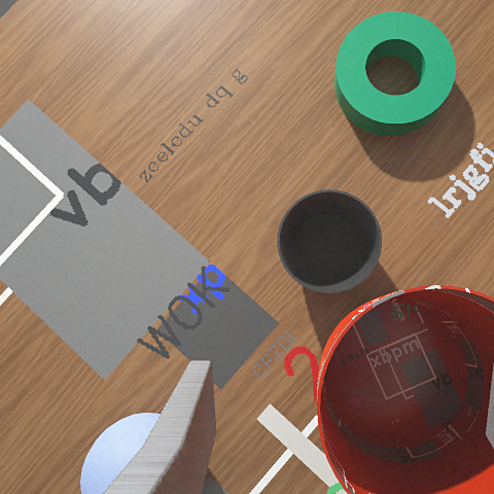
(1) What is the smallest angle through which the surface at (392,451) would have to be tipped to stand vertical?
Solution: about 6°
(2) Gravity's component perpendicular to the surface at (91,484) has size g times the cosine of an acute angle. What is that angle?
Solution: about 36°
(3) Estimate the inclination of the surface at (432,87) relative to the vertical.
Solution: about 90°
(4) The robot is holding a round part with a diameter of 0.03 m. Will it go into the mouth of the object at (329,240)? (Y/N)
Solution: Y
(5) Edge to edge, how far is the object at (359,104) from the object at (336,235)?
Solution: about 0.05 m
